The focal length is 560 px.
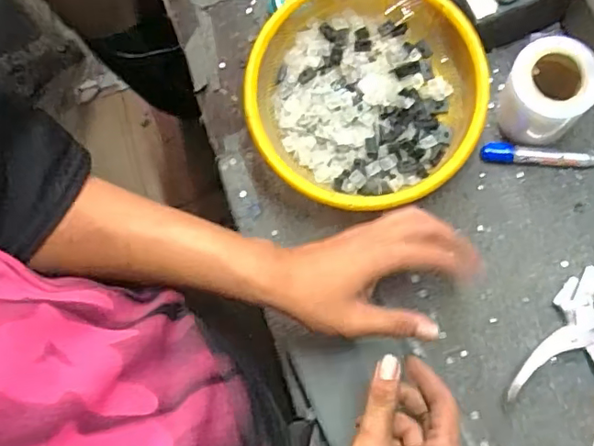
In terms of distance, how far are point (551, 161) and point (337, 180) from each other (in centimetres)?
22.1

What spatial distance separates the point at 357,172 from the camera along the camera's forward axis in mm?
553

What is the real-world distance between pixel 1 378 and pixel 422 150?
40.4 centimetres

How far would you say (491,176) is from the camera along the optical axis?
0.56m

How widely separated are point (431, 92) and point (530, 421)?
13.07 inches

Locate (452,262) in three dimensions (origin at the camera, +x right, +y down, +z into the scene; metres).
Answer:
(0.128, 0.031, 0.451)

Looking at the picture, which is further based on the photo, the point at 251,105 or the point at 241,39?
the point at 241,39

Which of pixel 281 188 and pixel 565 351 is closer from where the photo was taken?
pixel 565 351

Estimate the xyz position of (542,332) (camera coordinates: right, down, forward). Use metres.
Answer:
(0.239, 0.105, 0.534)

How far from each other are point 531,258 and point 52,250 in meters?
0.42

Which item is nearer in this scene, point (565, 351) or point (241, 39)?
point (565, 351)

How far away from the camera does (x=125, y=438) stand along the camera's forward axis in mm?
309

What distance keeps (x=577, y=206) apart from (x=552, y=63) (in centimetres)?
15.6

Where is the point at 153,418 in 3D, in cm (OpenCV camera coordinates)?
(-7.5, 10.3, 33.3)

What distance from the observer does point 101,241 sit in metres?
0.43

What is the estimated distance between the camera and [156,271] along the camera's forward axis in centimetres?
44.7

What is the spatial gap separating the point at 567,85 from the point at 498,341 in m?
0.25

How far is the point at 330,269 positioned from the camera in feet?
1.49

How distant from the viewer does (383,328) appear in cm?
45.1

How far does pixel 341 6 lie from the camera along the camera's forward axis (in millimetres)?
561

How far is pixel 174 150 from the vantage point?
1.64 meters
